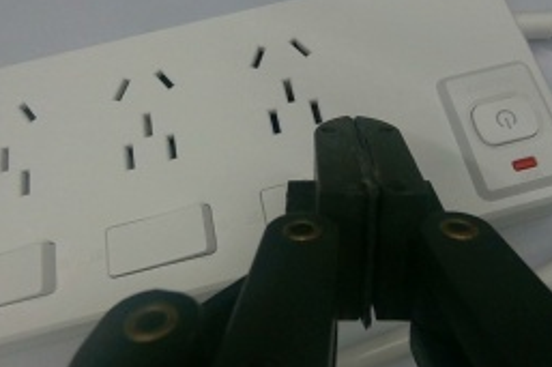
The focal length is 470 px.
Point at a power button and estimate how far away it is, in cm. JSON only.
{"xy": [505, 119], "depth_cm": 13.4}
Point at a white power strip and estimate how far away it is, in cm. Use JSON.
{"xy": [78, 174], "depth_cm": 13.7}
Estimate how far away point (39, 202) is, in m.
0.134
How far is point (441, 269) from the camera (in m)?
0.064
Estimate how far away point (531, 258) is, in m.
0.143
